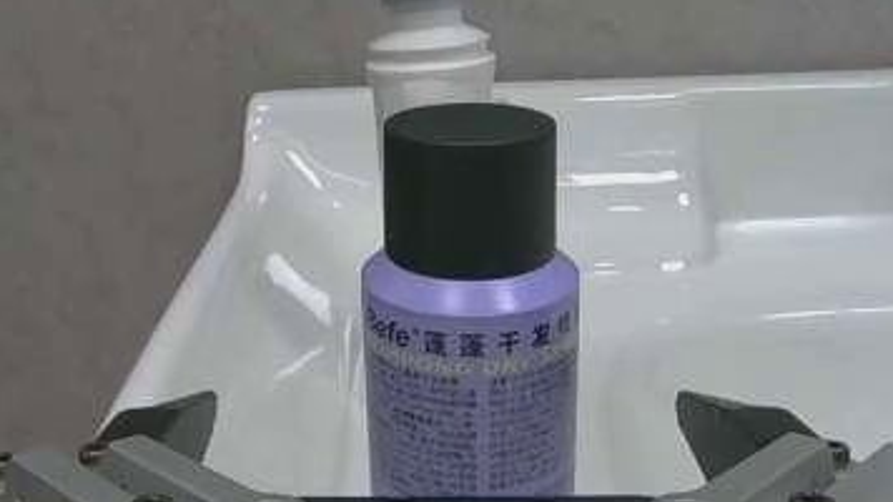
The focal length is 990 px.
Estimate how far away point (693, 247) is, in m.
0.444
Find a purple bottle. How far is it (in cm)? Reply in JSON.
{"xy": [470, 289], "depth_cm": 18.1}
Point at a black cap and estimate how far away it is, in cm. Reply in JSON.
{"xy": [470, 169], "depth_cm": 17.8}
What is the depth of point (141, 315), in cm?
54.8
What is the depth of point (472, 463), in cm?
19.0
